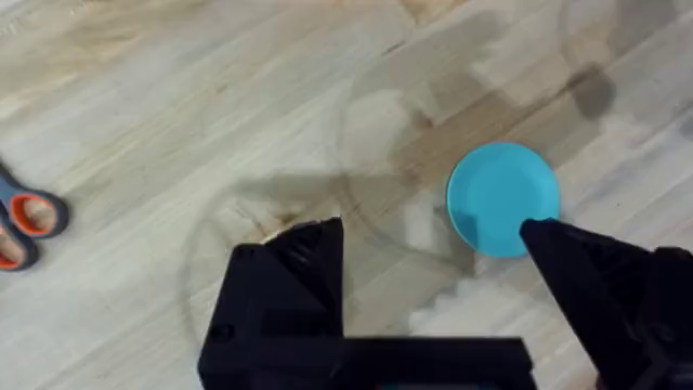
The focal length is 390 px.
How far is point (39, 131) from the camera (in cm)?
37.2
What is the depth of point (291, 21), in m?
0.40
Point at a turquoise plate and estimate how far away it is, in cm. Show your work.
Location: (501, 184)
Opposite edges: (464, 239), (537, 156)
Size in pixels = √((537 - 464)² + (239 - 156)²) = 111 px
Real size ≈ 11.2 cm
Distance = focal length · real size / size in pixels = 390 · 11.2 / 111 = 39.4 cm
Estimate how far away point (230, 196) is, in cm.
38.0
